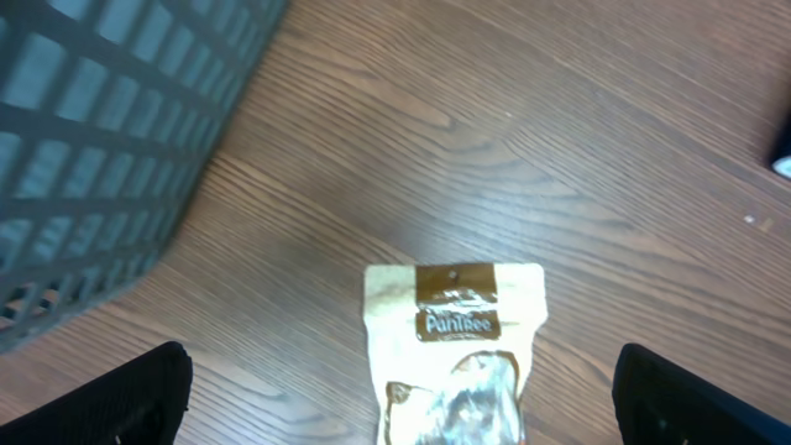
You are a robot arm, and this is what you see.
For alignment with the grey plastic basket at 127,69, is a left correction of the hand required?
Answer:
Yes.
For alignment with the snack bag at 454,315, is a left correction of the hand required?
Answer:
No.
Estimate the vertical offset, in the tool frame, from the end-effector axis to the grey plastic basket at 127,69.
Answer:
Up by 55 mm.
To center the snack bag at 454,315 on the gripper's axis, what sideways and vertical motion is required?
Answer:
Right by 49 mm, down by 150 mm.
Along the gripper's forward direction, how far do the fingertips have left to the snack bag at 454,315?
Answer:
204 mm.
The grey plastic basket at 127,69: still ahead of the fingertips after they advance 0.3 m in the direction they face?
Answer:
No.
